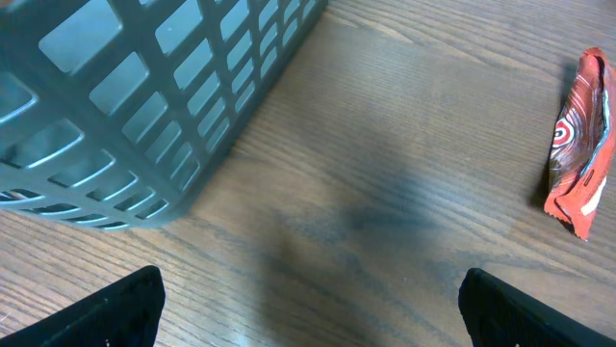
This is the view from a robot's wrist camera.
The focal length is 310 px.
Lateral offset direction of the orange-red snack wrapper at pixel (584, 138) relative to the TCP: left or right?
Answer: right
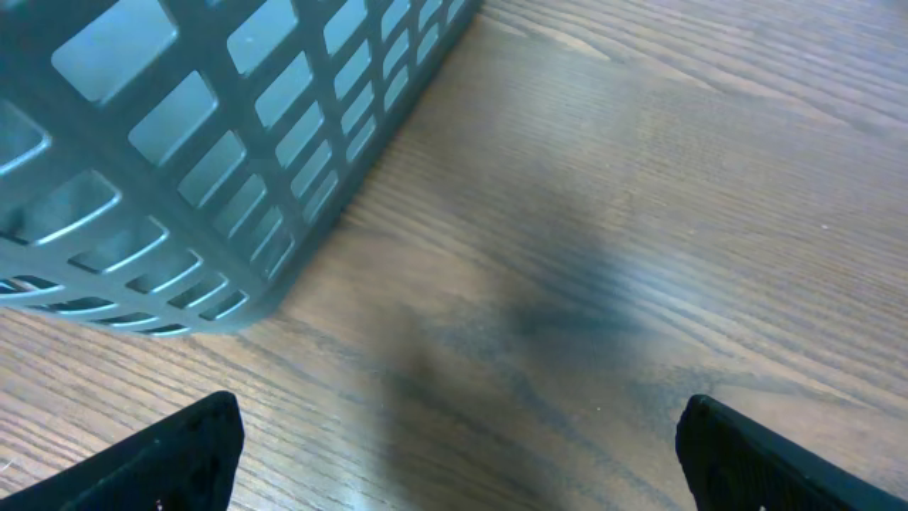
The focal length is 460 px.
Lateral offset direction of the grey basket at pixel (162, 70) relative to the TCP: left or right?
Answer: left
